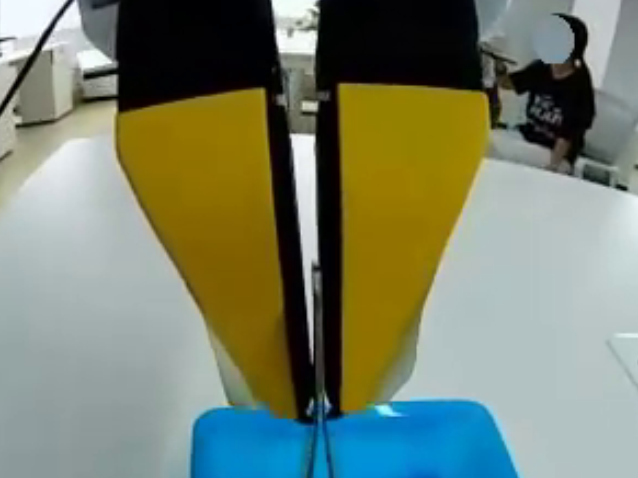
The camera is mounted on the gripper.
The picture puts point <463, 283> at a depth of 36.4 centimeters.
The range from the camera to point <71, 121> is 357.8 centimeters.
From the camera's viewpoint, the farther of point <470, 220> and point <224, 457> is point <470, 220>.
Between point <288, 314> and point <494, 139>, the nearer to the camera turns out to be point <288, 314>.
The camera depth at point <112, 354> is 25.3 centimeters.
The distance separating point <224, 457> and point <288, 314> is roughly 12.8 centimeters.
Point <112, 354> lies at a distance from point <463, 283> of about 26.7 centimeters.
